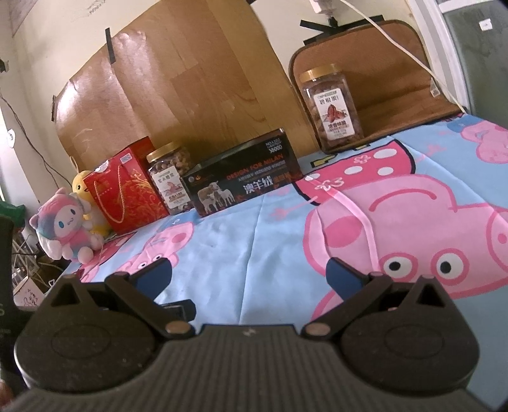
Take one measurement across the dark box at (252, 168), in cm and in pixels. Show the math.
True span ≈ 19.3 cm
Endpoints: (188, 194), (293, 152)
Span in pixels = √((293 − 188)² + (194 − 152)²) = 113 px
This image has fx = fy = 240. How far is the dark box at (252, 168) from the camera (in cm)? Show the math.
Depth = focal length × true span / span in pixels = 240 × 19.3 / 113 = 41.0 cm
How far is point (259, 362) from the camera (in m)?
0.044
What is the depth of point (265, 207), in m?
0.342
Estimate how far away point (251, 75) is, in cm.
49.8
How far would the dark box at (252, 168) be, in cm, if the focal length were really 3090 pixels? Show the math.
Depth = focal length × true span / span in pixels = 3090 × 19.3 / 113 = 527.8 cm
